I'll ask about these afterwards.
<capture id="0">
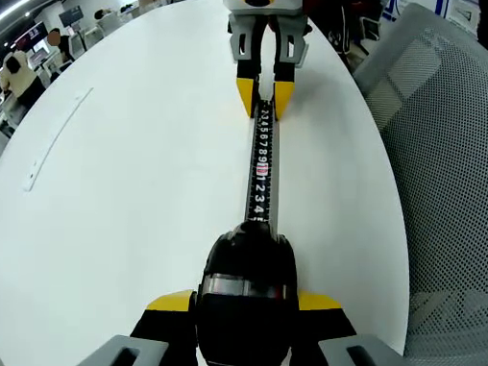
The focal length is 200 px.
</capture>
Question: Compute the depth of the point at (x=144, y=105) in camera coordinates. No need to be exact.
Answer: 29 centimeters.

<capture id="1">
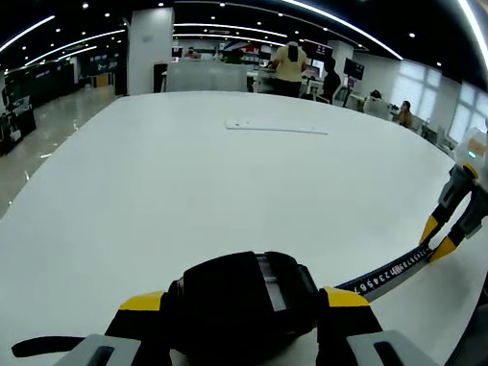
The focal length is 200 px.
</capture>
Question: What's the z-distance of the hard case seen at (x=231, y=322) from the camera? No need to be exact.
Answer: 7 centimeters.

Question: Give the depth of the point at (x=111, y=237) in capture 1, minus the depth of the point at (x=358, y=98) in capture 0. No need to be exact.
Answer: -7 centimeters.

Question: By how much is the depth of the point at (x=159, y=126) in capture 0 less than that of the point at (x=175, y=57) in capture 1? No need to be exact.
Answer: 495 centimeters.

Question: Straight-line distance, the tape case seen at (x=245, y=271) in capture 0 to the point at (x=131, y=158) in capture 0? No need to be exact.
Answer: 22 centimeters.

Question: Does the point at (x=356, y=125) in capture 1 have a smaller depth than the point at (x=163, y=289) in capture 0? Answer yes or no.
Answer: No.

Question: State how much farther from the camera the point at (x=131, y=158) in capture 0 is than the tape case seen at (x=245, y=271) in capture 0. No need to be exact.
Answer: 15 centimeters.

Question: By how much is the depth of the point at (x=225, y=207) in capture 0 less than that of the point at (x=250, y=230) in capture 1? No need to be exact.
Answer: 3 centimeters.

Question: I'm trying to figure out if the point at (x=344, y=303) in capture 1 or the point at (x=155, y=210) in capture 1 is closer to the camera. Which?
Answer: The point at (x=344, y=303) in capture 1.

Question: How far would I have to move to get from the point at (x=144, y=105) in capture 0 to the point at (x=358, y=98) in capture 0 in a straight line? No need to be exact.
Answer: 34 centimeters.

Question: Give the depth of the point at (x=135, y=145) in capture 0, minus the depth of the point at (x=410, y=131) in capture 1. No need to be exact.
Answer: -83 centimeters.

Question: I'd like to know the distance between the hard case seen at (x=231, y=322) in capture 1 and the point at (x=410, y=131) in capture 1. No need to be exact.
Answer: 163 centimeters.

